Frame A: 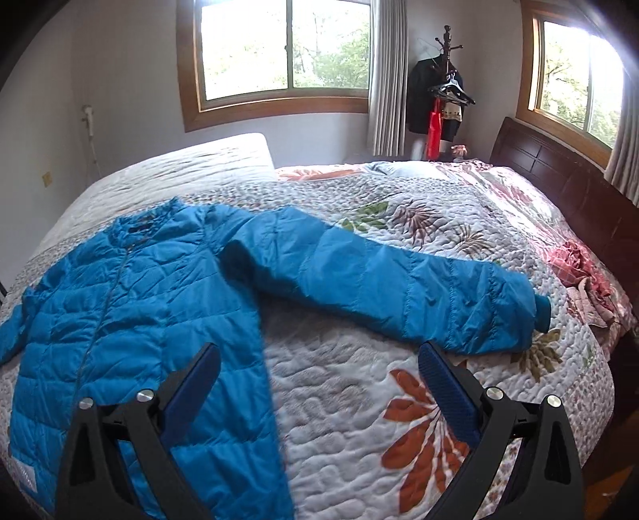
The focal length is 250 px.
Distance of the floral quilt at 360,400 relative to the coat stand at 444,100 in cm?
About 230.4 centimetres apart.
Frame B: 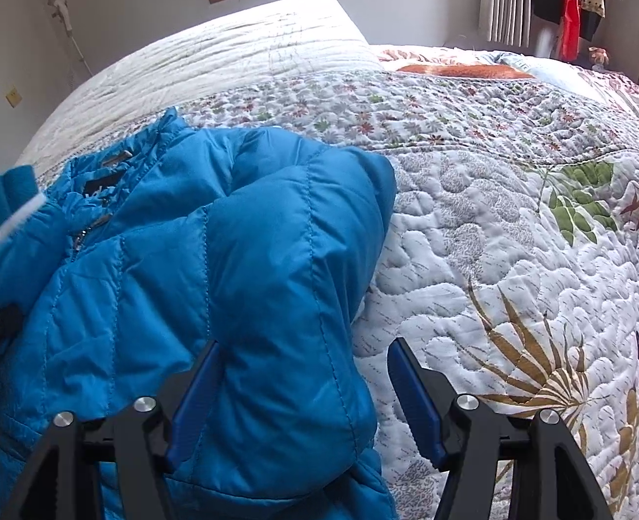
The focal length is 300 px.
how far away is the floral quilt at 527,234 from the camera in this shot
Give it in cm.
It's 15.5 centimetres away.
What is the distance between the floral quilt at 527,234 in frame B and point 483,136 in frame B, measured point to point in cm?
The distance is about 11.1 centimetres.
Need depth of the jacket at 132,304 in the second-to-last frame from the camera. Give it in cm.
Close to 23.4 centimetres.
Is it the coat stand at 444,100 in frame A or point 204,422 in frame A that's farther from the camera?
The coat stand at 444,100 in frame A is the more distant one.
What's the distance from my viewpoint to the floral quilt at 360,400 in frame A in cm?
Depth: 18.2 centimetres.
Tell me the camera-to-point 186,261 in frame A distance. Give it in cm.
29.6 centimetres, roughly.
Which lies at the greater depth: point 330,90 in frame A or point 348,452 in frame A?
point 330,90 in frame A
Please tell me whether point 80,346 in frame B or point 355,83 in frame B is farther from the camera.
I'd go with point 355,83 in frame B.
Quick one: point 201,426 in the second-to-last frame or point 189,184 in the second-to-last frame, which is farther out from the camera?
Point 189,184 in the second-to-last frame, I'd say.
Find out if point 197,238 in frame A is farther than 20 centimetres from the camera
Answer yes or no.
yes
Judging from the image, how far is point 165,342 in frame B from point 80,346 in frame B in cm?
About 6.7 centimetres apart.
